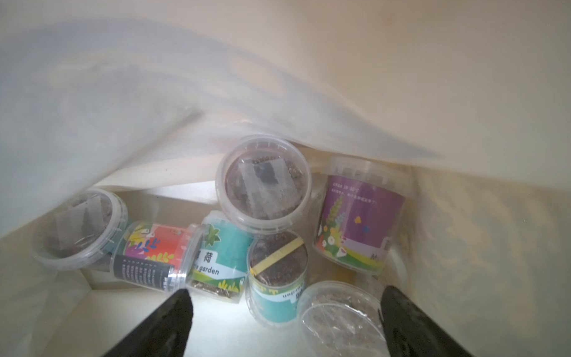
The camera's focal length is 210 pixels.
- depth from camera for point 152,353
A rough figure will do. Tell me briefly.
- About 70 mm from the camera.
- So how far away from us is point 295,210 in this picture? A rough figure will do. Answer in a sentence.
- The depth is 151 mm.
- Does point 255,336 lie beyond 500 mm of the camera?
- Nope.
